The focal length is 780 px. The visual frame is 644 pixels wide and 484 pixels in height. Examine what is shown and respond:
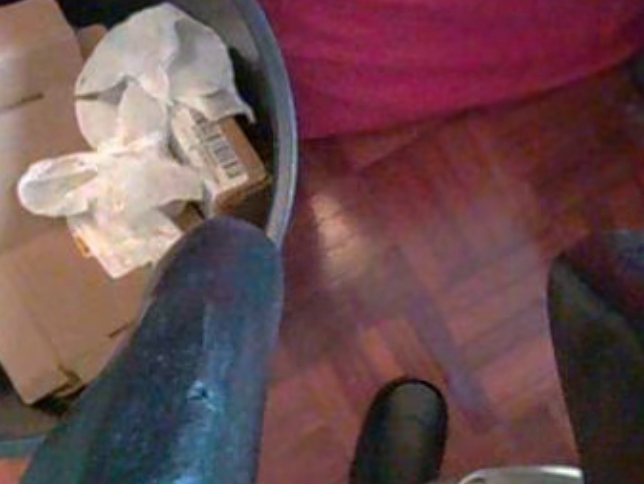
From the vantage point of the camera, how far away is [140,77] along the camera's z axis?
478 millimetres

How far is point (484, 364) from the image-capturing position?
25.18 inches

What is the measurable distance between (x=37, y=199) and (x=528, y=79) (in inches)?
14.33

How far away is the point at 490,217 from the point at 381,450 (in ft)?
0.706

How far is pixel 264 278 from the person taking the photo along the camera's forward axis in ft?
0.296

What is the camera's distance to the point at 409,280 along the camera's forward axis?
648mm

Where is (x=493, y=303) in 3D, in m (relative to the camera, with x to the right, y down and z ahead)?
(0.146, 0.052, 0.644)

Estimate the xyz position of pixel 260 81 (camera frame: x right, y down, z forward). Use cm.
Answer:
(-3.4, -9.1, 43.0)

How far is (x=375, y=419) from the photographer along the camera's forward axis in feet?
2.075

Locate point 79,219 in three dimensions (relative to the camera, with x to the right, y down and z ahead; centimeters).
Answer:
(-15.4, -1.5, 49.2)

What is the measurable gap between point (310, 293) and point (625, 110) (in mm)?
317

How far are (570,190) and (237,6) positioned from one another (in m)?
0.372

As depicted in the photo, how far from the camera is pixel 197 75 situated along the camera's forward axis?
0.467 metres

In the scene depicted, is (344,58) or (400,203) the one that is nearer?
(344,58)

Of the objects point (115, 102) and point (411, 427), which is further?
point (411, 427)

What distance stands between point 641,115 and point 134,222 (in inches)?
17.31

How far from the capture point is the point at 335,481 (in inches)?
24.97

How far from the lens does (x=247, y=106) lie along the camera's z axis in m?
0.461

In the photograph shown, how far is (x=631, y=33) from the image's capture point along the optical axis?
57.2 centimetres

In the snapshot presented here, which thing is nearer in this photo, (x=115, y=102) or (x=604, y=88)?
(x=115, y=102)

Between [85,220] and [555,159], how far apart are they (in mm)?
391
